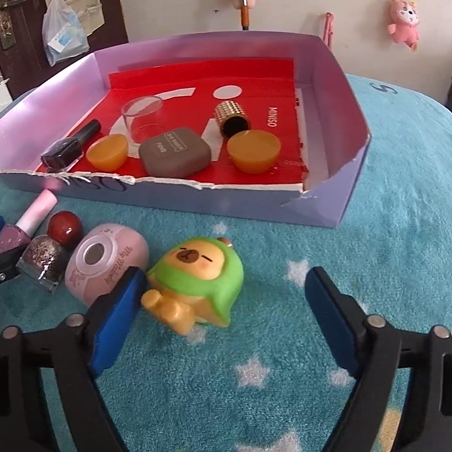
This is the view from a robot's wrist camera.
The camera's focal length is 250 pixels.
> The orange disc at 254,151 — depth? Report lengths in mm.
164 mm
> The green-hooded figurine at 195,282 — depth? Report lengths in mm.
95 mm
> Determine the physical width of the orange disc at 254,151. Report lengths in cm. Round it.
3 cm
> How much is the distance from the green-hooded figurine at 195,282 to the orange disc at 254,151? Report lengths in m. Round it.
0.10 m
